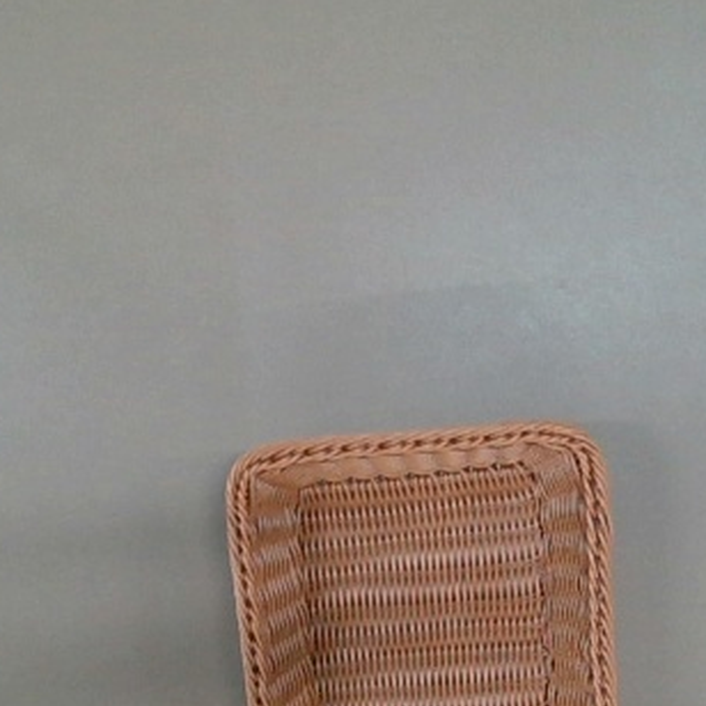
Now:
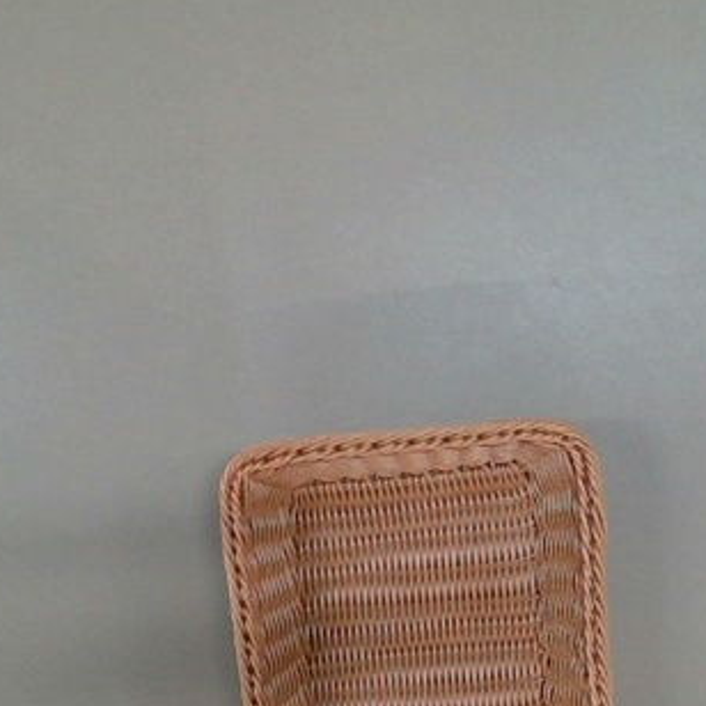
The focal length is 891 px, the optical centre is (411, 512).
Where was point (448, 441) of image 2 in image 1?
[454, 442]
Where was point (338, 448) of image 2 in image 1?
[344, 448]
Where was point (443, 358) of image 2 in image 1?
[450, 359]
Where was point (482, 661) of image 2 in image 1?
[486, 662]
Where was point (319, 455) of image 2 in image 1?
[326, 455]
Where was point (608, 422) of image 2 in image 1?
[614, 425]
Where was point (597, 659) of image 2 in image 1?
[601, 660]
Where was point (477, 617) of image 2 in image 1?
[482, 618]
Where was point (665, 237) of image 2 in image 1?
[673, 240]
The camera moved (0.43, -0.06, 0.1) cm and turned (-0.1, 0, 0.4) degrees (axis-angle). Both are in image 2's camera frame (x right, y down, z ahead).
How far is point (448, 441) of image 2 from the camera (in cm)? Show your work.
Match in image 1: (454, 442)
Lens distortion: small
Corrected for the turn = (454, 442) rotated by (0.1, 0, -0.4) degrees = (454, 440)
Disparity in x = 454 - 448 = 6 px, too small to triangulate
Depth ≈ 56.8 cm
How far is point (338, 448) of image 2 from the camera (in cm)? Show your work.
Match in image 1: (344, 448)
Lens distortion: small
Corrected for the turn = (344, 448) rotated by (0.1, 0, -0.4) degrees = (344, 447)
Disparity in x = 344 - 338 = 6 px, too small to triangulate
Depth ≈ 57.5 cm
